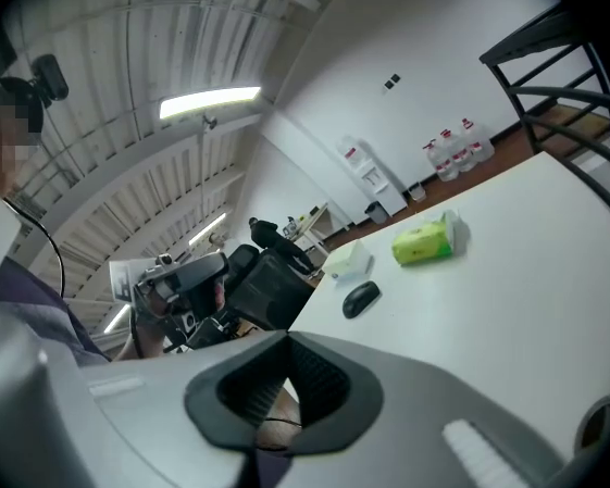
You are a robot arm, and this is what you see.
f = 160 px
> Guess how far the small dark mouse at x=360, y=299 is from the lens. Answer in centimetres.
About 38.7 centimetres.
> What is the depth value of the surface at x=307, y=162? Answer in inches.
About 109.4 inches.
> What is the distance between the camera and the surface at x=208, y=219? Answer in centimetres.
About 462.3 centimetres.
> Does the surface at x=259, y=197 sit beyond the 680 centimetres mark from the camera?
Nope.
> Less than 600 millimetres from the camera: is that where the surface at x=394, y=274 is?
Yep.
